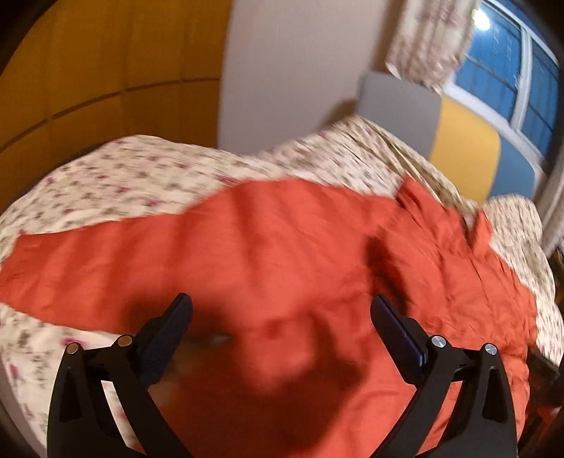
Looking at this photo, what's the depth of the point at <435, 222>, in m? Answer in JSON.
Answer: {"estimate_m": 0.28}
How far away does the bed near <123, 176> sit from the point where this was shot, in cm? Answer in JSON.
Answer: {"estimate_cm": 33}
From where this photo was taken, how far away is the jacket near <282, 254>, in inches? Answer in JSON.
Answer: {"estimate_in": 7}
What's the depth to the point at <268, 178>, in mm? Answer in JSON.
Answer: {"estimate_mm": 359}
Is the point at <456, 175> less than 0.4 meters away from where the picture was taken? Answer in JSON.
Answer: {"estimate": false}
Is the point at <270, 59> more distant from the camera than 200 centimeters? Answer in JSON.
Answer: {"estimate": false}
